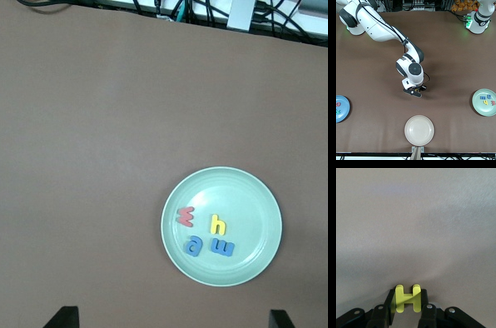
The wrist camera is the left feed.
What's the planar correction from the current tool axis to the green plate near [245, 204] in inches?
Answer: right 3.8, up 1.0
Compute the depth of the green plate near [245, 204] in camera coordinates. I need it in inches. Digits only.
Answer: 21.7
